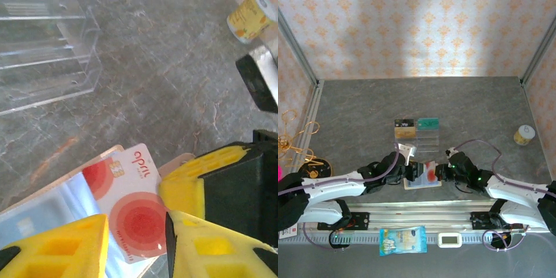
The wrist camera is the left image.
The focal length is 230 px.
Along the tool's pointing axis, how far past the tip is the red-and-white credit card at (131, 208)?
59 mm.
